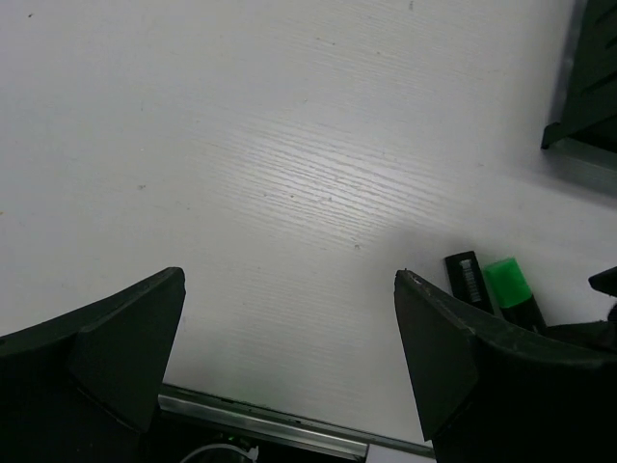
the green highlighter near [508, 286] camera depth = 286 mm
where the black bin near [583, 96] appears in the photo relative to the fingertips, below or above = above
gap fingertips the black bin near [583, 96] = 284 mm
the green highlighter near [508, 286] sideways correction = right by 163 mm
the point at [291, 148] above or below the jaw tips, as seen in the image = above
